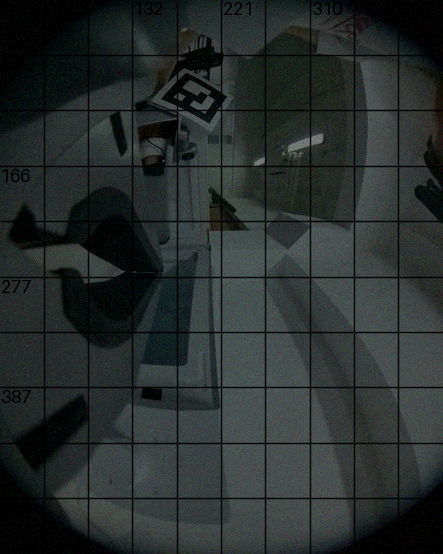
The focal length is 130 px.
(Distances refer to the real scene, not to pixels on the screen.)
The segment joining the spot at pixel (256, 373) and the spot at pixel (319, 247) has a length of 0.833 m.
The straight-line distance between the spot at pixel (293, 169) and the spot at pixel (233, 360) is 3.418 m.
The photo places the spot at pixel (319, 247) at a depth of 0.761 m.
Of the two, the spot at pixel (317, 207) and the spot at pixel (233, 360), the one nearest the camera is the spot at pixel (233, 360).
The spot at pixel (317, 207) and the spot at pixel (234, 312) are 2.870 m apart.
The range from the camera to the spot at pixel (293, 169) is 2.155 m.
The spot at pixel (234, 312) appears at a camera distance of 0.610 m.
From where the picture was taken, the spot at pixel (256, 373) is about 0.386 m away.
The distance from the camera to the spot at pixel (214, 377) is 0.113 m.
